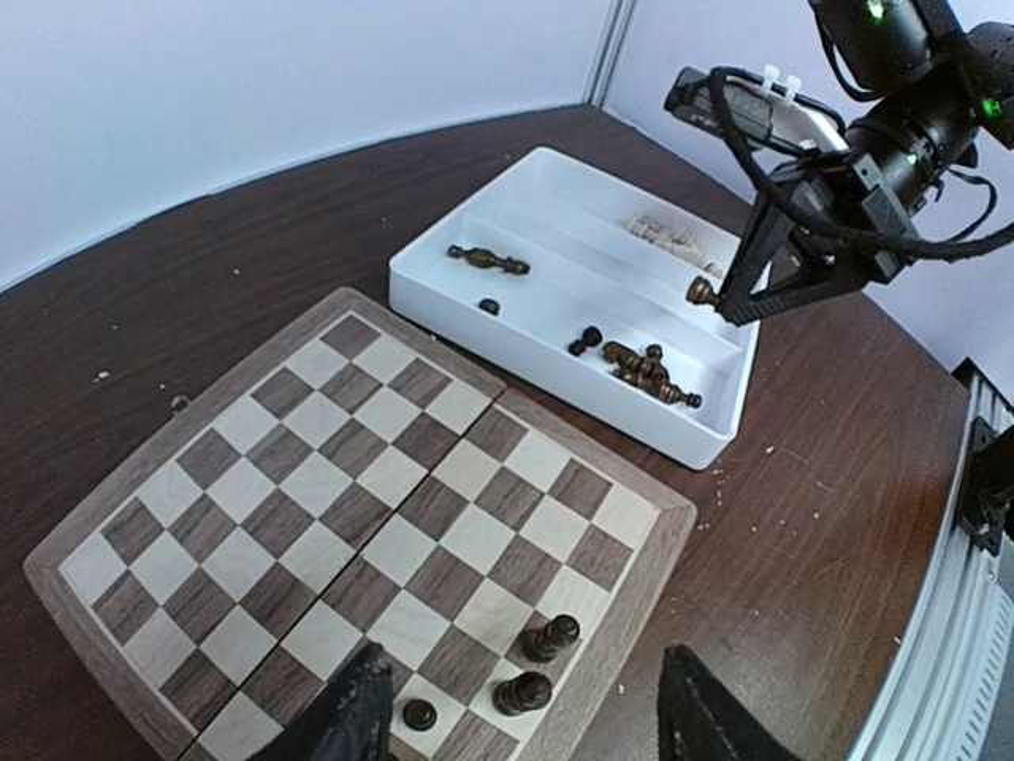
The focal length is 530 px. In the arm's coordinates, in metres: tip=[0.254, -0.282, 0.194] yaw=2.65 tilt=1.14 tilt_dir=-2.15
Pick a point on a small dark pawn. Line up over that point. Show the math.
Small dark pawn: pixel (526, 693)
Where the gripper would land: (460, 730)
Error right in the picture: about 0.022 m
Error up in the picture: about 0.013 m
Picture right, in the arm's axes = (cos(yaw), sin(yaw)) = (cos(2.65), sin(2.65)) = (-0.882, 0.472)
Picture up, in the arm's axes = (-sin(yaw), cos(yaw)) = (-0.472, -0.882)
Move = error right * picture right + error up * picture up = 0.022 * (-0.882, 0.472) + 0.013 * (-0.472, -0.882) = (-0.026, -0.001) m
Target = tip + move = (0.254, -0.282) + (-0.026, -0.001) = (0.228, -0.283) m
Distance to move = sqrt((-0.026)^2 + (-0.001)^2) = 0.026 m
Lined up already (within 0.02 m)? 0.026 >= 0.02, so no
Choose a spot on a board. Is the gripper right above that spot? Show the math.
Board: pixel (357, 490)
Where the gripper would land: (460, 730)
Error right in the picture: about -0.064 m
Error up in the picture: about 0.119 m
Picture right, in the arm's axes = (cos(yaw), sin(yaw)) = (cos(2.65), sin(2.65)) = (-0.882, 0.472)
Picture up, in the arm's axes = (-sin(yaw), cos(yaw)) = (-0.472, -0.882)
Move = error right * picture right + error up * picture up = -0.064 * (-0.882, 0.472) + 0.119 * (-0.472, -0.882) = (0.000, -0.135) m
Target = tip + move = (0.254, -0.282) + (0.000, -0.135) = (0.254, -0.417) m
Distance to move = sqrt(0.000^2 + (-0.135)^2) = 0.135 m
Lined up (within 0.02 m)? 0.135 >= 0.02, so no
